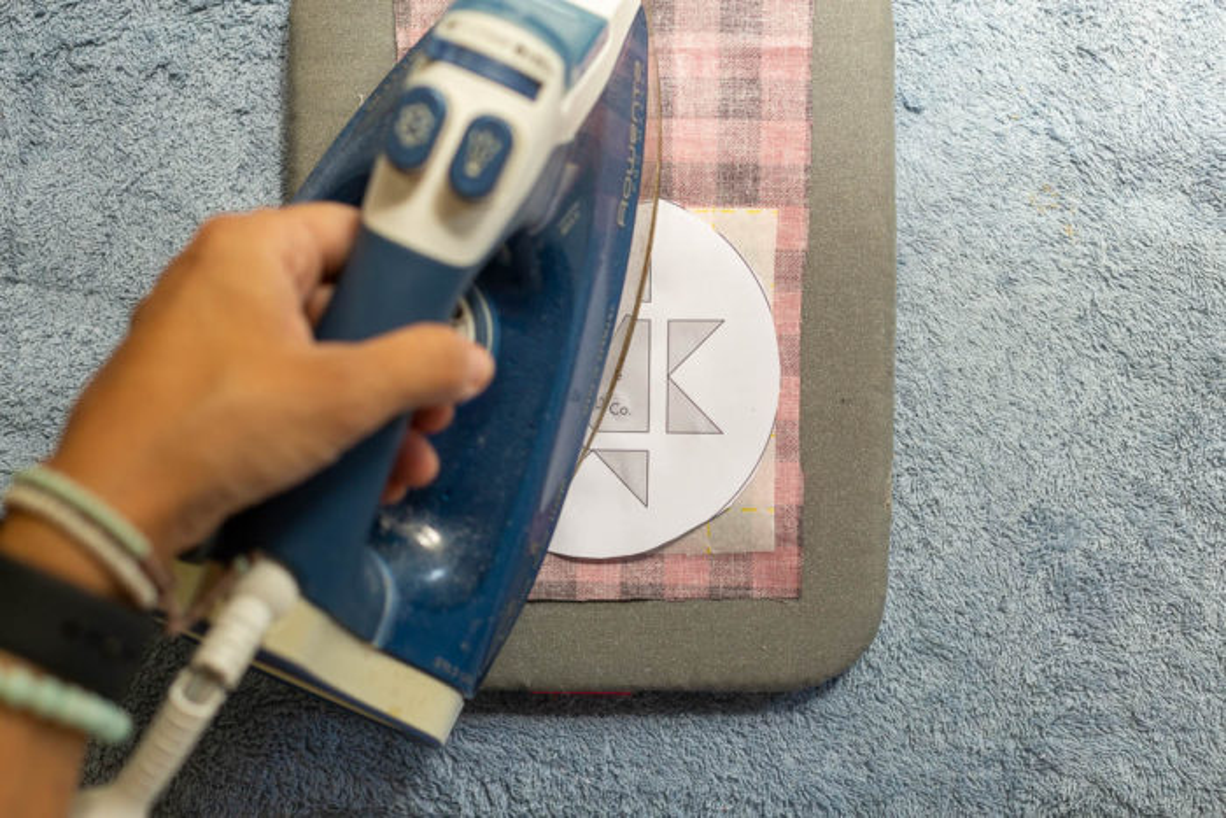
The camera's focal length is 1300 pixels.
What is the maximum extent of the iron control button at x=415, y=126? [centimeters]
Around 3.1 centimeters
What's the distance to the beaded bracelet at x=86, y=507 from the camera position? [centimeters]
Around 42.0 centimeters
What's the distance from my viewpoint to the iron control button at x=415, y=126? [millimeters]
Around 463 millimeters
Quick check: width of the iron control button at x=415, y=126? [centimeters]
Around 1.7 centimeters
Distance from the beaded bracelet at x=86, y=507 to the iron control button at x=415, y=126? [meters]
Around 0.171 meters
